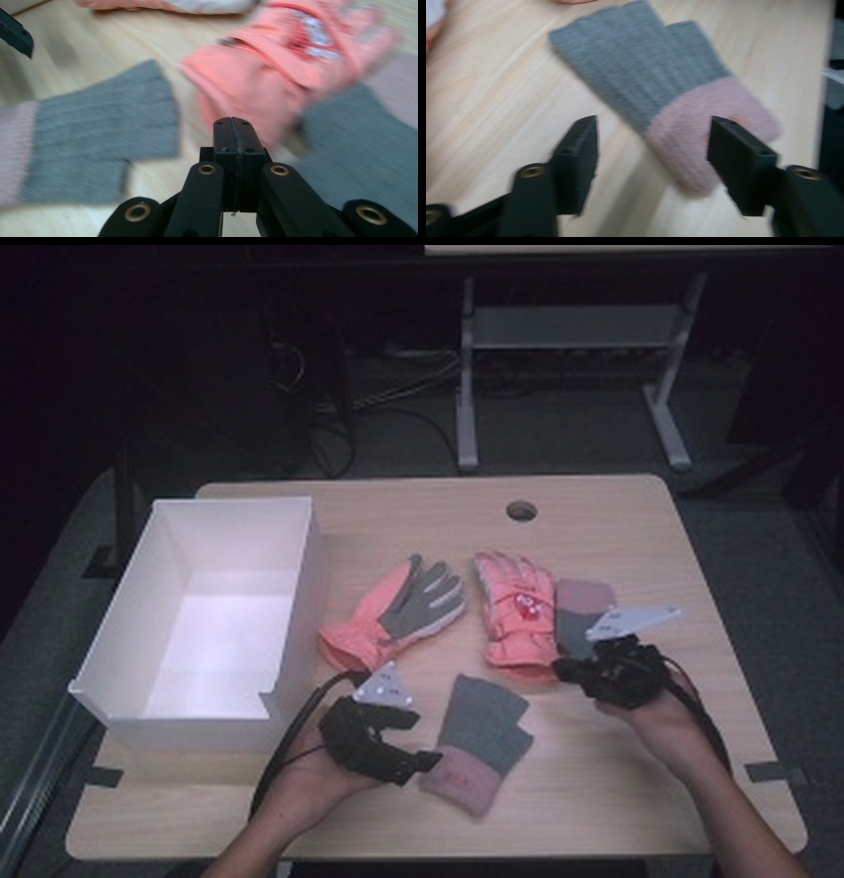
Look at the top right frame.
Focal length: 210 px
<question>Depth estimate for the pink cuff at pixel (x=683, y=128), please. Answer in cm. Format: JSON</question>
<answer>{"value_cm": 13.2}</answer>
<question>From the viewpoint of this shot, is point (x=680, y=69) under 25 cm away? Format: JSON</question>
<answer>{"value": true}</answer>
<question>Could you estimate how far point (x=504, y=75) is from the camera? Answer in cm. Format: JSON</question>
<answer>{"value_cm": 14.7}</answer>
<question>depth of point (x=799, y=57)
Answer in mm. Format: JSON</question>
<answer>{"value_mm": 197}</answer>
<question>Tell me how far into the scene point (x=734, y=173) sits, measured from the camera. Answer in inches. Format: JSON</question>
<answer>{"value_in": 3.1}</answer>
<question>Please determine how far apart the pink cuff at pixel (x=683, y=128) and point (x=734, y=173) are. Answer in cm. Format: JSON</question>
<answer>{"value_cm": 5.6}</answer>
